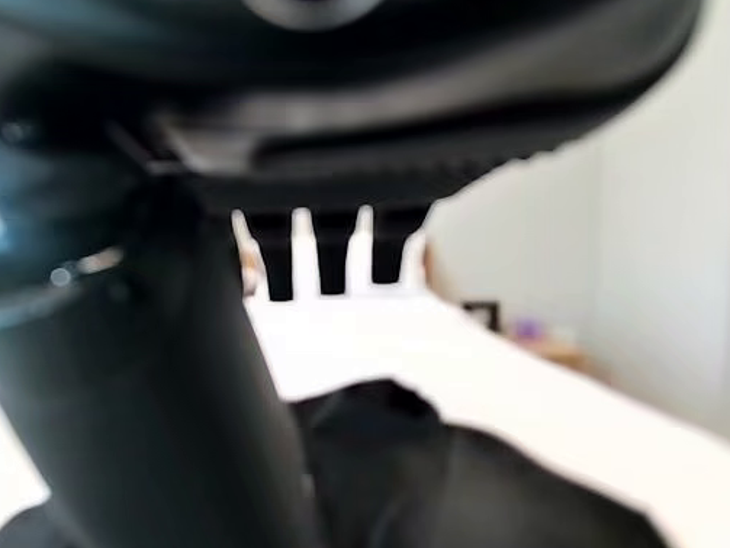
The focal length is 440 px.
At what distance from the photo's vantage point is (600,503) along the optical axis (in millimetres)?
284

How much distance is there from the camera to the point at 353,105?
0.054 m

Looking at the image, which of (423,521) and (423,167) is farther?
(423,521)

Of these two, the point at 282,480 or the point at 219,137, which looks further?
the point at 282,480

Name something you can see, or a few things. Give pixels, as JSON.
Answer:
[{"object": "dark cloth", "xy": [491, 526]}]

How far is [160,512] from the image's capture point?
6.9 cm

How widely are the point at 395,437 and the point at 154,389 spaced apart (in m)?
0.288

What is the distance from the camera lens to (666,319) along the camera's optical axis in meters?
1.674

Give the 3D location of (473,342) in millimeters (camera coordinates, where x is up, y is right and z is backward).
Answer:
(-129, 202, -835)

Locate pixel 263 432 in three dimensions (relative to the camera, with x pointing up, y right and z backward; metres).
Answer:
(-0.029, -0.019, -0.078)

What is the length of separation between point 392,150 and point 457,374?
0.614 metres

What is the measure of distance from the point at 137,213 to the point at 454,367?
655mm

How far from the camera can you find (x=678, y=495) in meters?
0.338

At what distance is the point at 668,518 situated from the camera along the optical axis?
1.011 feet

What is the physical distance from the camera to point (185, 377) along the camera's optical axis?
0.206ft

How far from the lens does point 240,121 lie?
5.3 cm

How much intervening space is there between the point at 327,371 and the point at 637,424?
1.235ft

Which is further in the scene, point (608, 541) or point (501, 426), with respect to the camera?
point (501, 426)
